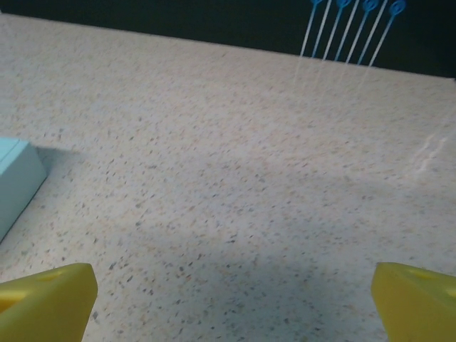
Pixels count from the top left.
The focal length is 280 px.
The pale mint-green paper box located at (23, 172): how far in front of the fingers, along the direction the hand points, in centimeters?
11.8cm

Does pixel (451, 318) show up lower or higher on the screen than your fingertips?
lower

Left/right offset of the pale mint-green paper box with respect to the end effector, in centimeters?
15.7cm to the left

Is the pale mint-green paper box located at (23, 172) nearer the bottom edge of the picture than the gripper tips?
no

